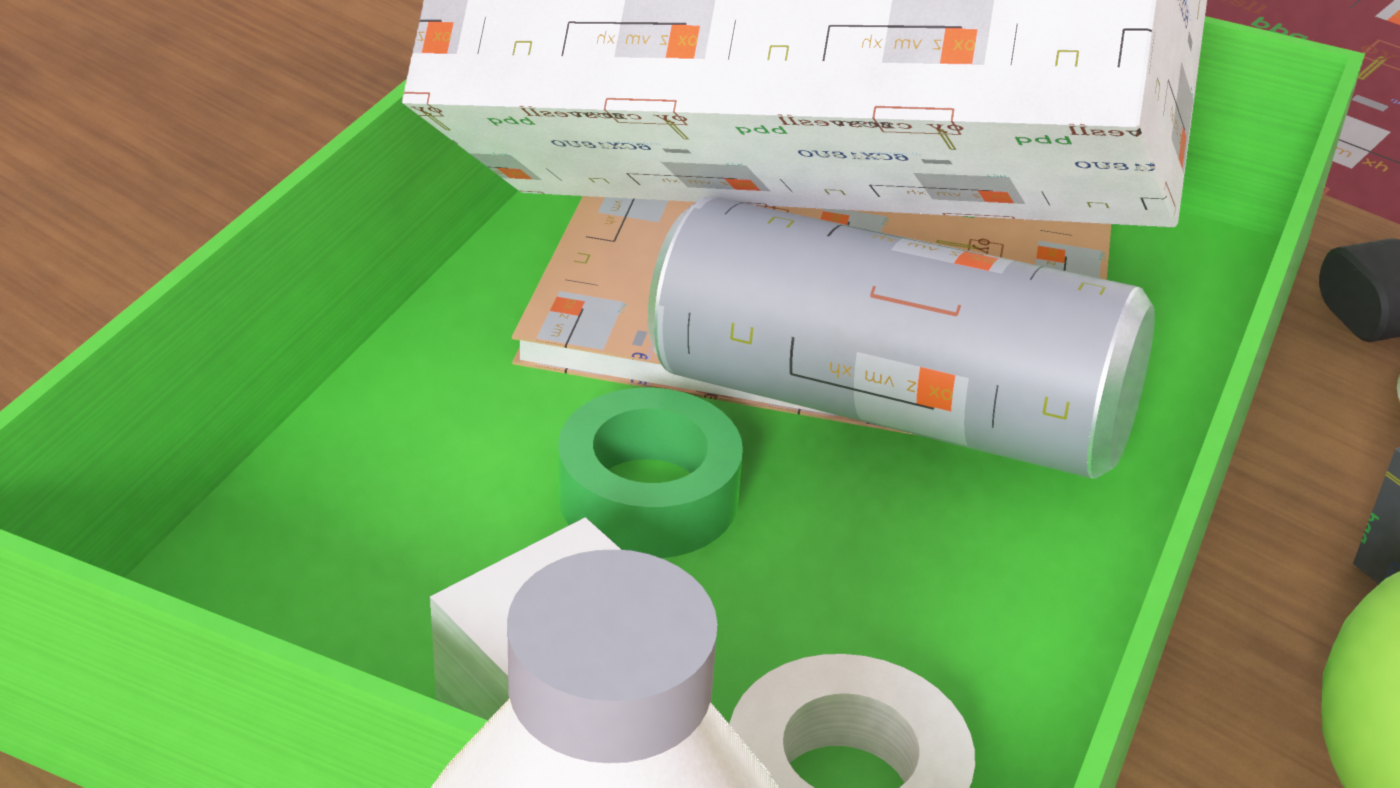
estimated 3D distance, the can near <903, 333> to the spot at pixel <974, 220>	144 mm
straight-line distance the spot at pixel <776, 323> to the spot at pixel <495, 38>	108 mm
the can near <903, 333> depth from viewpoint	495 mm
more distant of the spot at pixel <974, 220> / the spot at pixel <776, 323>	the spot at pixel <974, 220>
